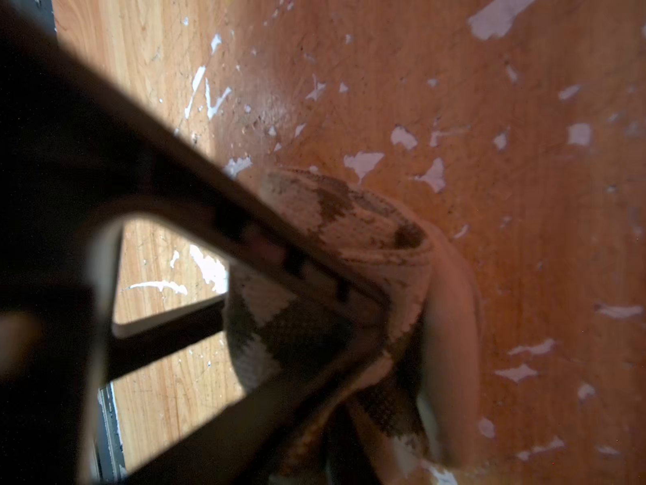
### When you look at this photo, can you tell me which of the two, the point at (x=284, y=127) or the point at (x=149, y=329), is positioned farther away from the camera that took it?
The point at (x=284, y=127).

### From the camera's point of view, which is nearer: the point at (x=405, y=55) or the point at (x=127, y=34)?
The point at (x=405, y=55).

### Give me the range from the camera to the point at (x=238, y=30).
Around 4.2 inches.

### Depth estimate for the point at (x=155, y=91), please.
Around 5.1 inches.

### The point at (x=485, y=94) is how far from the camera?
Around 3.3 inches.

### Based on this photo, what's the distance between the point at (x=405, y=55) and the point at (x=127, y=34)?
Around 5.6 inches.

